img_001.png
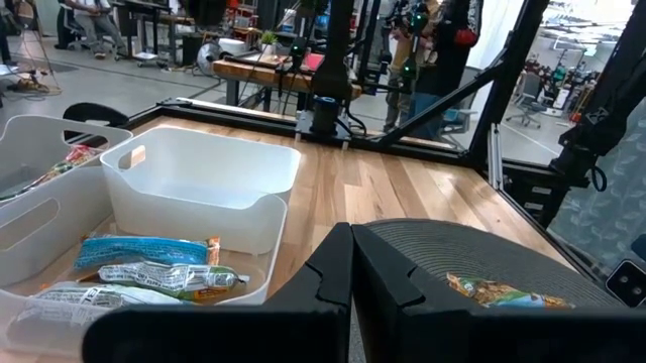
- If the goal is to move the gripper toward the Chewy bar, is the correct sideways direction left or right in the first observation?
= left
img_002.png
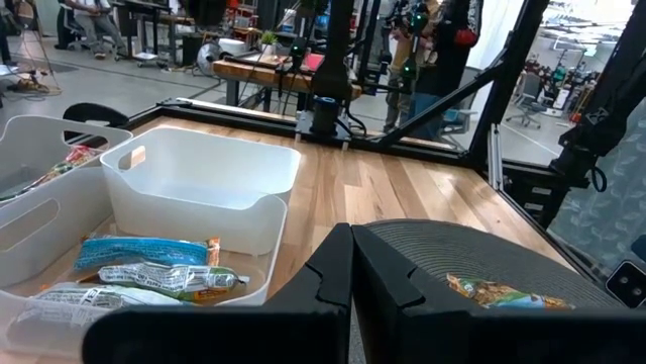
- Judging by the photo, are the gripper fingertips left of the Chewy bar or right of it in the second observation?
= right
